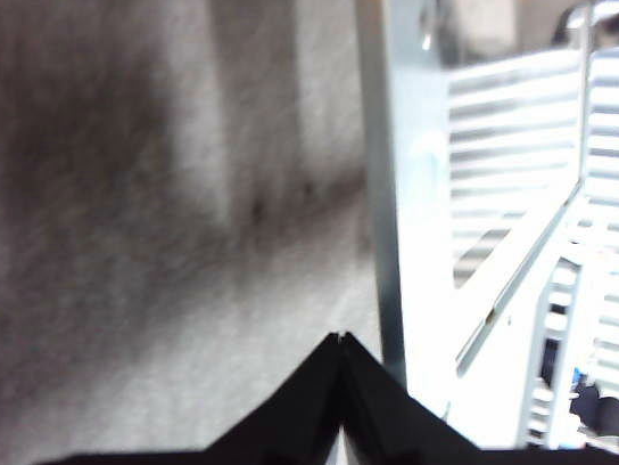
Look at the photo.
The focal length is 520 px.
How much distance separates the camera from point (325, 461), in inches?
approximately 3.9 inches

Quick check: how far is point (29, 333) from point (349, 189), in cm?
approximately 11.7 centimeters

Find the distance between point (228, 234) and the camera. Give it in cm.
approximately 13.8 centimeters

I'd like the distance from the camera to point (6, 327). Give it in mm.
approximately 94 millimeters

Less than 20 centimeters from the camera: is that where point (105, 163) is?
yes

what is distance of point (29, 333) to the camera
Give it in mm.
approximately 98 millimeters

